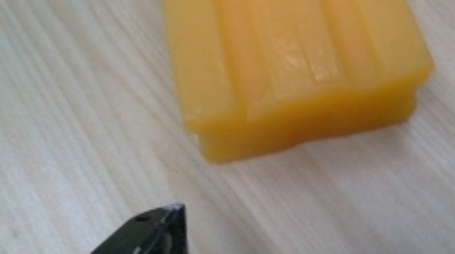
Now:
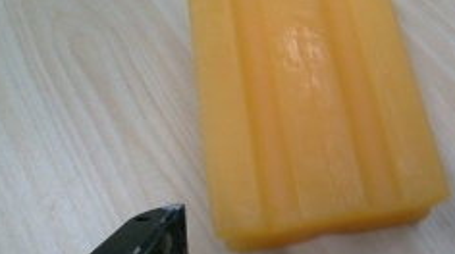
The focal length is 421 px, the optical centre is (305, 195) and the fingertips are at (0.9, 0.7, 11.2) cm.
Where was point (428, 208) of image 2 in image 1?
[414, 93]
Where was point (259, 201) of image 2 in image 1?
[229, 86]
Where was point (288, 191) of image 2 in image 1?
[260, 75]
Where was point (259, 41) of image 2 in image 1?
out of view
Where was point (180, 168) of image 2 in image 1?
[153, 90]
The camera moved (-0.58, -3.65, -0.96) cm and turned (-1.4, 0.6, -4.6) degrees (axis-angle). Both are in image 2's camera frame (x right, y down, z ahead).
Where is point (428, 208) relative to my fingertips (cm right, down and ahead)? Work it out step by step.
Match in image 1: (414, 93)
Lens distortion: small
Corrected for the turn = (414, 93) rotated by (1.4, -0.6, 4.6) degrees = (418, 91)
Parallax in y = 91 - 208 = -117 px
Pixels from centre = 91 - 195 = -104 px
Depth = (focal length · move down - pixels from centre · move ahead) / parallax = (421 · (-3.65) - (-104) · (-0.96)) / (-117) = (-1536.65 - 99.84) / (-117) = -1636.49 / (-117) = 14.0 cm
Right of the camera = (x - centre x) · depth / focal length = (428 - 305) · 14.0 / 421 = 4.1 cm
Down from the camera = (y - centre y) · depth / focal length = (208 - 195) · 14.0 / 421 = 0.4 cm
Offset = (right, down, depth) - fingertips = (4.1, 0.4, 14.0) - (0.9, 0.7, 11.2) = (3.2, -0.3, 2.8) cm
Is that point where the fingertips would close? no
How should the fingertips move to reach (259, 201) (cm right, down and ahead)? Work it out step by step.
Match in image 1: (229, 86)
Lens distortion: small
Corrected for the turn = (229, 86) rotated by (1.4, -0.6, 4.6) degrees = (233, 69)
Parallax in y = 69 - 201 = -132 px
Pixels from centre = 69 - 195 = -126 px
Depth = (focal length · move down - pixels from centre · move ahead) / parallax = (421 · (-3.65) - (-126) · (-0.96)) / (-132) = (-1536.65 - 120.96) / (-132) = -1657.61 / (-132) = 12.6 cm
Right of the camera = (x - centre x) · depth / focal length = (259 - 305) · 12.6 / 421 = -1.4 cm
Down from the camera = (y - centre y) · depth / focal length = (201 - 195) · 12.6 / 421 = 0.2 cm
Offset = (right, down, depth) - fingertips = (-1.4, 0.2, 12.6) - (0.9, 0.7, 11.2) = (-2.3, -0.5, 1.4) cm
Is that point where the fingertips would close? maybe
